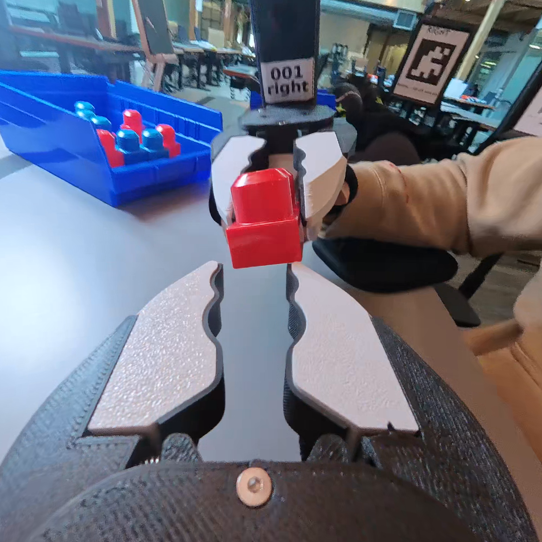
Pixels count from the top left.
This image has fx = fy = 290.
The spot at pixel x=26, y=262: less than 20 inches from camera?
Yes
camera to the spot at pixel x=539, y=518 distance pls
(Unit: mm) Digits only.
173
